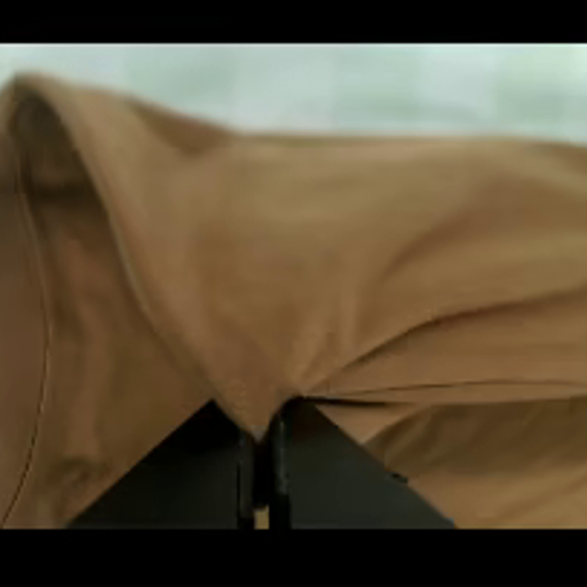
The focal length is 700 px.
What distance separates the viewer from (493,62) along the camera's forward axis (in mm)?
295

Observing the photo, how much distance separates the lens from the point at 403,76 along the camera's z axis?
10.98 inches

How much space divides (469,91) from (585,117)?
2.58 inches

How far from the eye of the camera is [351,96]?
0.27 meters

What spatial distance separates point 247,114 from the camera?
0.838 ft

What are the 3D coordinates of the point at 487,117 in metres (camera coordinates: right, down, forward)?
(0.082, -0.075, 0.299)

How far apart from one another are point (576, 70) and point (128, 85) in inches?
7.87

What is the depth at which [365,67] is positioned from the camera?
0.27 metres

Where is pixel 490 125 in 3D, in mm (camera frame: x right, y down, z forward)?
(84, -72, 300)

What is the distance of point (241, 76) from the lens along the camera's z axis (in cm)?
25.1

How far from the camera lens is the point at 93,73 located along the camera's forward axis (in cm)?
23.0

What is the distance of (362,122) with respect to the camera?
275mm

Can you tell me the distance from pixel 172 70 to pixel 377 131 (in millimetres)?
85

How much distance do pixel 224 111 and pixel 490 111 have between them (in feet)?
0.39

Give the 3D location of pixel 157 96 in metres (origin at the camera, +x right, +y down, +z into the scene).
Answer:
(-0.047, -0.068, 0.240)

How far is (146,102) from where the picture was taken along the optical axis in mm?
233

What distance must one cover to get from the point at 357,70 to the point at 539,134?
3.72 inches
